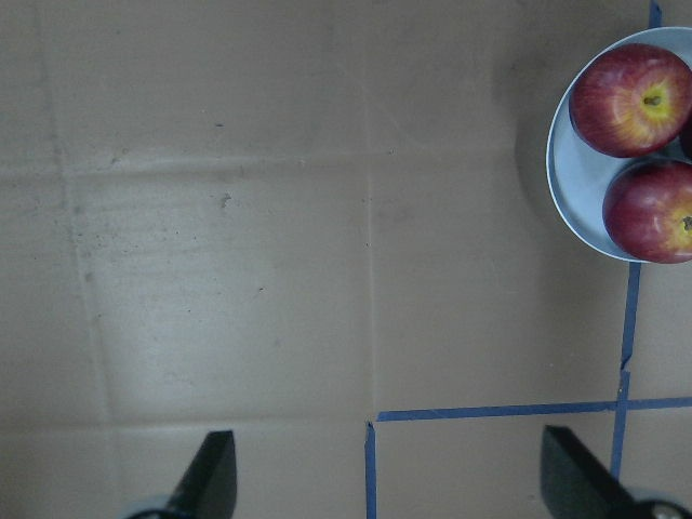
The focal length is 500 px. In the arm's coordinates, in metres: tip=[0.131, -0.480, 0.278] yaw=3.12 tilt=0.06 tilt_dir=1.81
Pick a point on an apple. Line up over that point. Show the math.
Apple: pixel (630, 100)
Where the gripper would land: (359, 277)
Gap right in the picture ≈ 0.181 m
Gap up in the picture ≈ 0.131 m
Picture right, in the arm's axes = (cos(yaw), sin(yaw)) = (cos(3.12), sin(3.12)) = (-1.000, 0.022)
Picture up, in the arm's axes = (-sin(yaw), cos(yaw)) = (-0.022, -1.000)
Move = gap right × picture right + gap up × picture up = 0.181 × (-1.000, 0.022) + 0.131 × (-0.022, -1.000) = (-0.184, -0.127) m
Goal = tip + move = (0.131, -0.480) + (-0.184, -0.127) = (-0.053, -0.607) m
Distance to move = √((-0.184)² + (-0.127)²) = 0.224 m
Lined up already (within 0.02 m)? 0.224 ≥ 0.02, so no
